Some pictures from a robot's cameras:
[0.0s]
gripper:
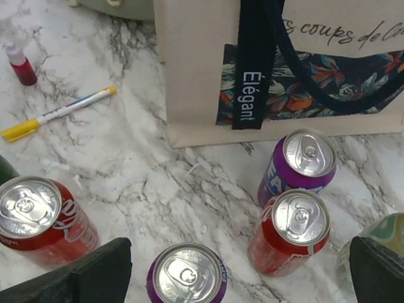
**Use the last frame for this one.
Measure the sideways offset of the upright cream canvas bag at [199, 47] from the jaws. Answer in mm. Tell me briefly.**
Maybe 42 mm to the left.

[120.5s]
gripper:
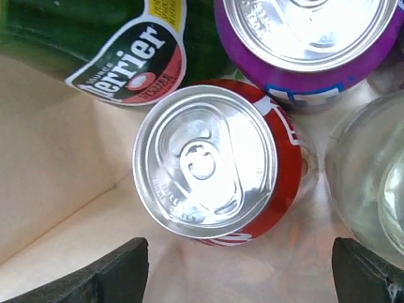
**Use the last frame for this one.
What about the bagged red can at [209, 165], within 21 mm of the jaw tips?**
No

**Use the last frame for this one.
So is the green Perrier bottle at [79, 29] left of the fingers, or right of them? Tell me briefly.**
The answer is left.

